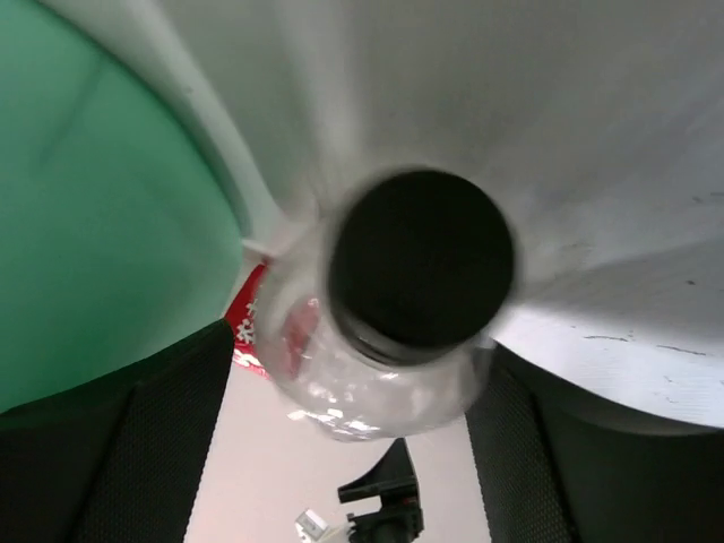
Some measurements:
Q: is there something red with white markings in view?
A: yes, there's a red thing with white markings near the left finger.
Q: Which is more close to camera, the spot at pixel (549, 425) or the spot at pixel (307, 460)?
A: the spot at pixel (549, 425)
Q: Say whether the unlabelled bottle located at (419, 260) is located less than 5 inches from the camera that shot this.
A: yes
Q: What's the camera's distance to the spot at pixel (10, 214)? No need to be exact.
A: 3 inches
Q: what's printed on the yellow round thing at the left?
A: it's green, and looks plain
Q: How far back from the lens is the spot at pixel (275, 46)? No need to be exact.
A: 3 inches
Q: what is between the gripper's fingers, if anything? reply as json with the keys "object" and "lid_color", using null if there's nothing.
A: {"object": "clear container", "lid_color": "black"}
